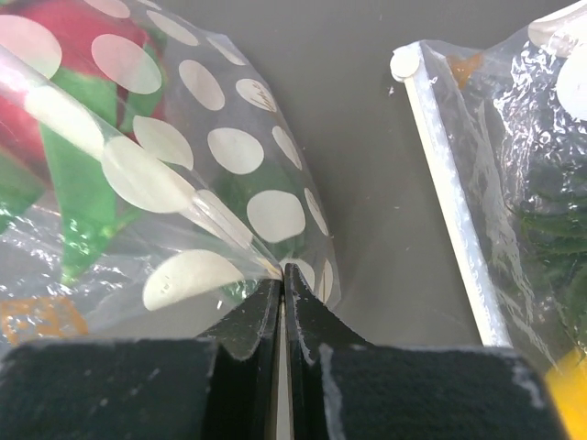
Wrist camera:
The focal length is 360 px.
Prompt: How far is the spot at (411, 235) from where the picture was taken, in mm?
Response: 221 mm or so.

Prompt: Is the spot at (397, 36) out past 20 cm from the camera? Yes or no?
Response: Yes

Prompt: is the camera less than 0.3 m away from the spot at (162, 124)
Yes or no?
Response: Yes

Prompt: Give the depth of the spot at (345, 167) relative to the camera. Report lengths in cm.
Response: About 24.1 cm.

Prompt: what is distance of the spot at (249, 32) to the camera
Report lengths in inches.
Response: Its depth is about 11.2 in.

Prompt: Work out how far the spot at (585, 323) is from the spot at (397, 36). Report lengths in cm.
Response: Somewhere around 20.5 cm.

